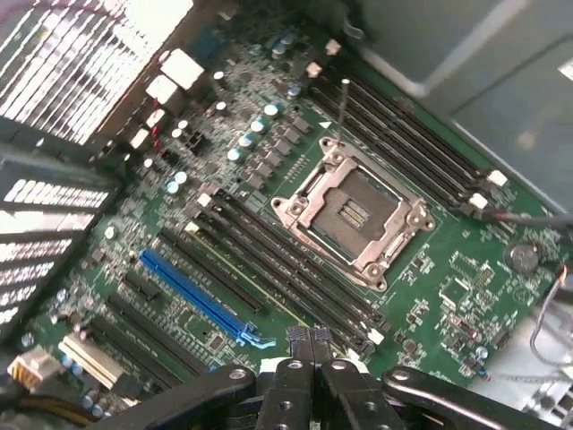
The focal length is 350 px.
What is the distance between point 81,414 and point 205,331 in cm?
10.3

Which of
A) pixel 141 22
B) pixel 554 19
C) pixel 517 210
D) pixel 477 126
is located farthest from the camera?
pixel 141 22

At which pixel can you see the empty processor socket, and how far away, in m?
[354, 215], 0.253 m

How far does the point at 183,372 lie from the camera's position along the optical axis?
10.03 inches

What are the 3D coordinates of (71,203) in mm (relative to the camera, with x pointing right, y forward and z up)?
(-131, 213, 10)

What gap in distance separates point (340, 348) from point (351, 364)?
0.500 ft

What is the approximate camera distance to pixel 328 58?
9.39 inches

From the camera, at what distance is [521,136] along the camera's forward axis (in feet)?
0.692

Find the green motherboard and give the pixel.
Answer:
[448, 278]

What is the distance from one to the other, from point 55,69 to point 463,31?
0.287 metres

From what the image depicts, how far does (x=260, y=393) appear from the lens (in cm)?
9.4

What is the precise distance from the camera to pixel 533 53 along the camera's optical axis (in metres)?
0.157

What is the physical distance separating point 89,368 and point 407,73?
0.300m

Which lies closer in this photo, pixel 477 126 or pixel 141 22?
pixel 477 126

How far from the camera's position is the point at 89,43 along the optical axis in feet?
0.900

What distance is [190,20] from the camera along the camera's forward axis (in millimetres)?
226

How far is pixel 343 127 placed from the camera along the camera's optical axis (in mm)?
254

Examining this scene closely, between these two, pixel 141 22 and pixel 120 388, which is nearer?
pixel 120 388

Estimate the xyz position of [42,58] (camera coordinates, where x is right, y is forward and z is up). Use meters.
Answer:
(-0.188, 0.269, 0.124)
